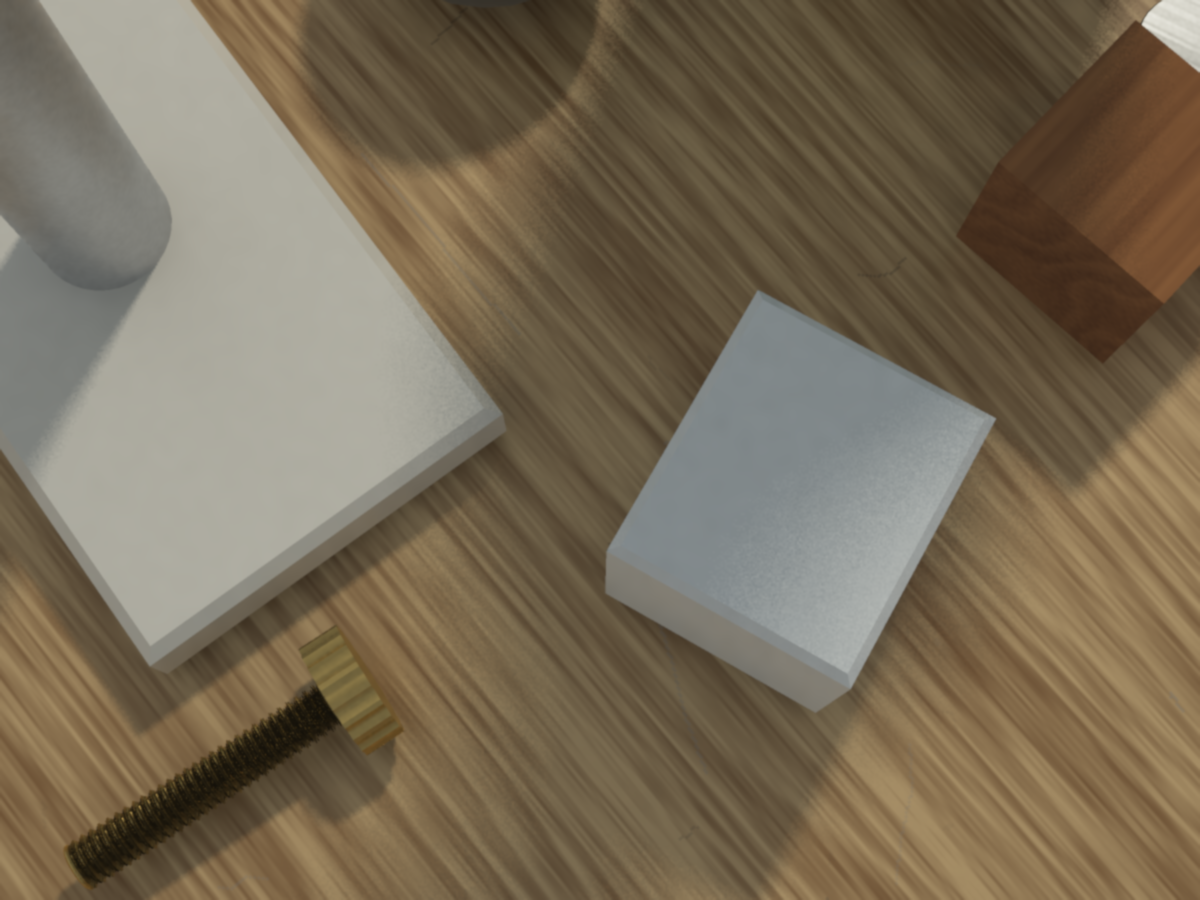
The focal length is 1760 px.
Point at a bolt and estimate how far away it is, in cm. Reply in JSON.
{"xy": [245, 759], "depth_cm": 26.1}
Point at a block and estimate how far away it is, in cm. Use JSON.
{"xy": [794, 503], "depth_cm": 24.0}
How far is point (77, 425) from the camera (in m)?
0.27
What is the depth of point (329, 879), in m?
0.27
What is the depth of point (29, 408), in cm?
27.0
